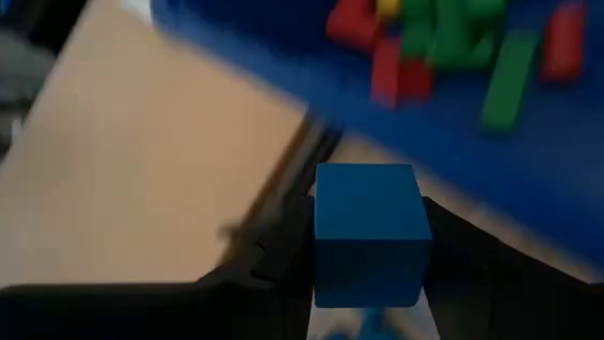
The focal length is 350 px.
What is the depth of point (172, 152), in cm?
56.8
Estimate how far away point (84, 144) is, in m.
0.699
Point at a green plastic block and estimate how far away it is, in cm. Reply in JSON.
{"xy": [508, 80], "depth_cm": 32.0}
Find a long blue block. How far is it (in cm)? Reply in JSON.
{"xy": [372, 231], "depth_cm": 8.2}
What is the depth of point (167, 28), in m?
0.257
